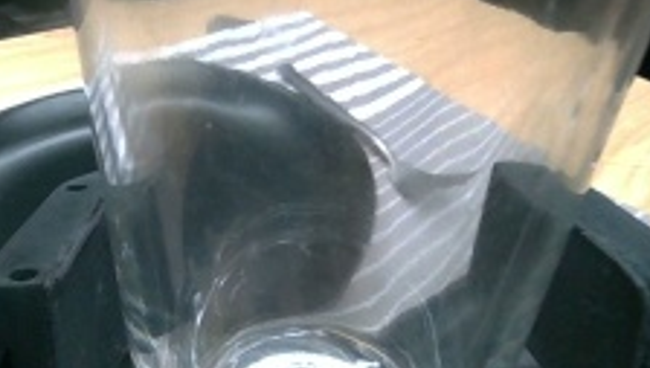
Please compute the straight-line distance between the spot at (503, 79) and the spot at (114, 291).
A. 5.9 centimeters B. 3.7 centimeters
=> A
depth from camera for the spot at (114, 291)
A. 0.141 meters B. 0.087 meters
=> B
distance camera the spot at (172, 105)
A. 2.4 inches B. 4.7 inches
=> A
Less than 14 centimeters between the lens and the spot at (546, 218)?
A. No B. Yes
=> B
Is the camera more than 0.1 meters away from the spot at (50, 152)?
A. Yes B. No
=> A
